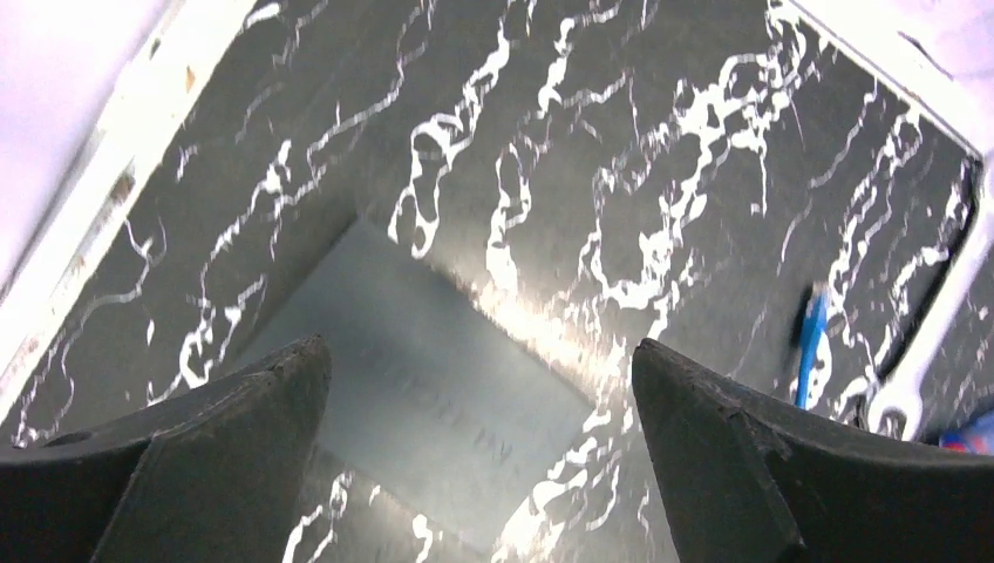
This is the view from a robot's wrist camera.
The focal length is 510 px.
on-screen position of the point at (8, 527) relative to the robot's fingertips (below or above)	Below.
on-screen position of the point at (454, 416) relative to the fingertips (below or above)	Below.
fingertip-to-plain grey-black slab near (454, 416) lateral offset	Left by 1.6 cm.
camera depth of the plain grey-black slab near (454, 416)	28.0 cm.
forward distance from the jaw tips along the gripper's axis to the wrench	7.3 cm.
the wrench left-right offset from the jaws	Right by 27.0 cm.
